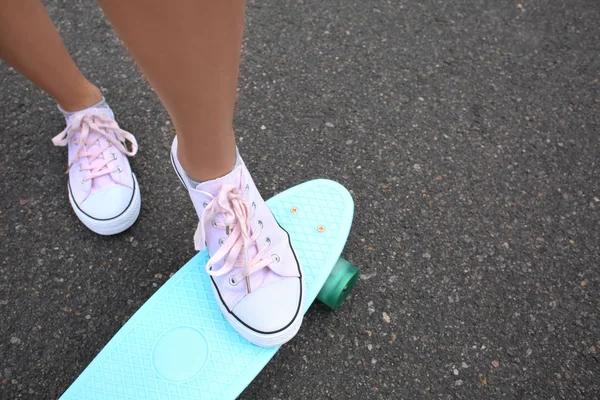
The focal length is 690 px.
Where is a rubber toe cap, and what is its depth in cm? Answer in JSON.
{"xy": [271, 306], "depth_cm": 64.7}
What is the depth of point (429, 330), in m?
0.72
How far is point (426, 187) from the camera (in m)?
0.83
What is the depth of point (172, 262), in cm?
75.4
